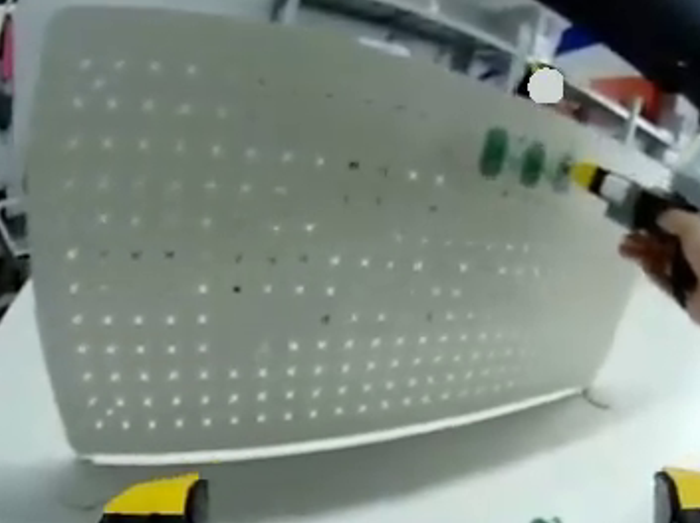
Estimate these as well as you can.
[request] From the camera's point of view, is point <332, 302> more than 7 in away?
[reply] yes
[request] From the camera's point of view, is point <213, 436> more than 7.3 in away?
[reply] yes
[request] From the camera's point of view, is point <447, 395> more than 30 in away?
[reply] no
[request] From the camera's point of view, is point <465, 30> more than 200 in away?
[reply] no
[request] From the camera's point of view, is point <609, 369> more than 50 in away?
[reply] no
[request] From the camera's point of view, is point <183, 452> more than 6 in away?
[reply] yes
